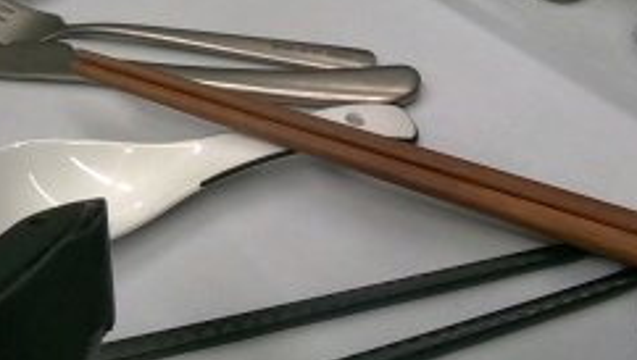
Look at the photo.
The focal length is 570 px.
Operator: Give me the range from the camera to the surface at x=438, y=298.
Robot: The depth is 14.6 cm.
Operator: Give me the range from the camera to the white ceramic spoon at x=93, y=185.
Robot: The depth is 16.7 cm.
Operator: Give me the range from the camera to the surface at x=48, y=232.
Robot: The depth is 7.1 cm.
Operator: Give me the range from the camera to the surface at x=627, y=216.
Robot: The depth is 14.1 cm.
